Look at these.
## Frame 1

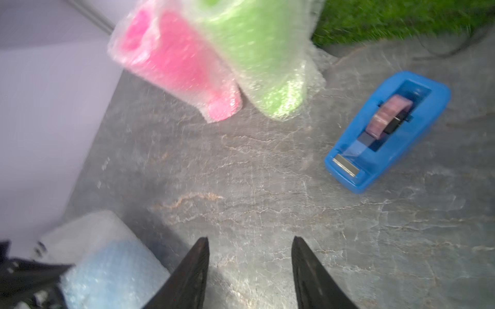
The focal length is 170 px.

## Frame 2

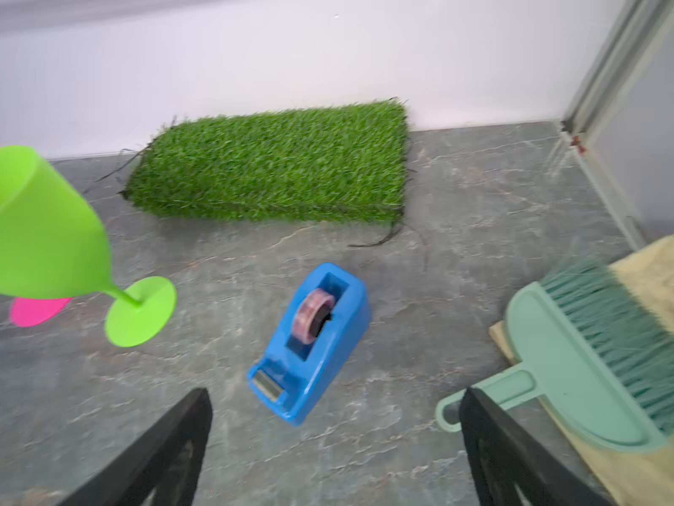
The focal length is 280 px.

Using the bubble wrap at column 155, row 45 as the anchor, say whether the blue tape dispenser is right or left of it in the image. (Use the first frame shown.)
right
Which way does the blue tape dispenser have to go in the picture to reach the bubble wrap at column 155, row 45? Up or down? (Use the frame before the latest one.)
up
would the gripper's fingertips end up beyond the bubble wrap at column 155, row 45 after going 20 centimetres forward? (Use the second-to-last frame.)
yes
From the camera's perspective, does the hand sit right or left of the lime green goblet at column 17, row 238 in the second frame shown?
right
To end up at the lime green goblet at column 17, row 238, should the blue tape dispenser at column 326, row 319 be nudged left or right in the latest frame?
left
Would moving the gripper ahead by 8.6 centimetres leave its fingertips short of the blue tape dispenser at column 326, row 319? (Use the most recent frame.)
yes
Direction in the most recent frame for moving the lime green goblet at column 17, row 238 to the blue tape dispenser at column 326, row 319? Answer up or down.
down
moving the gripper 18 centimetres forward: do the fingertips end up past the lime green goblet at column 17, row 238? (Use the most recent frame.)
yes
